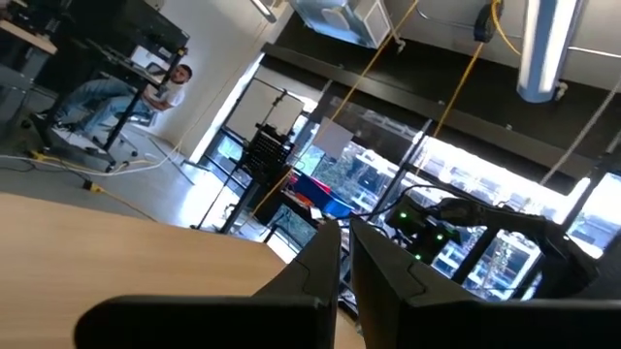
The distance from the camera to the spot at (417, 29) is 143.5 inches.
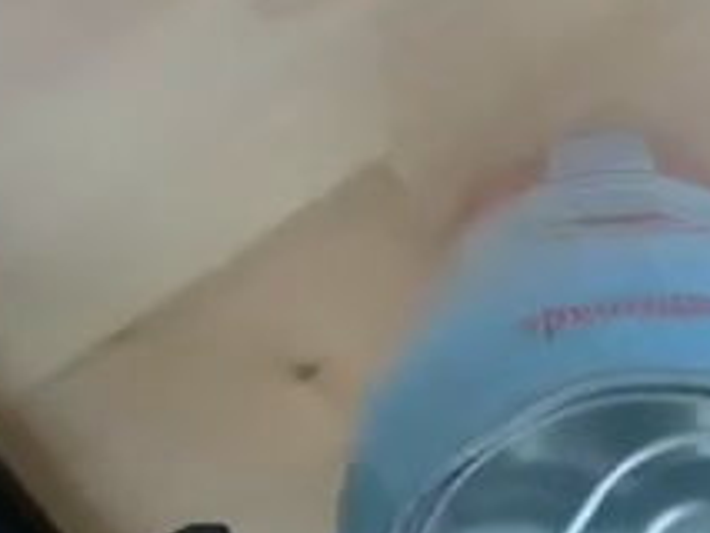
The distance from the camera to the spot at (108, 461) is 9.9 inches.
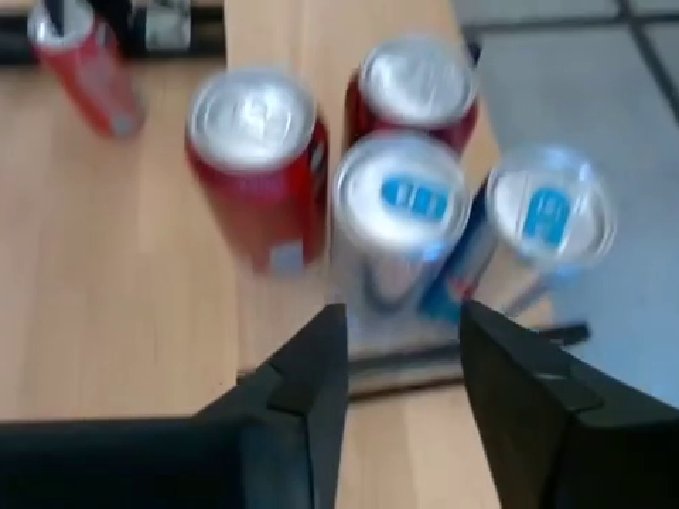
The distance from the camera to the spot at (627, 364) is 49.5 inches.
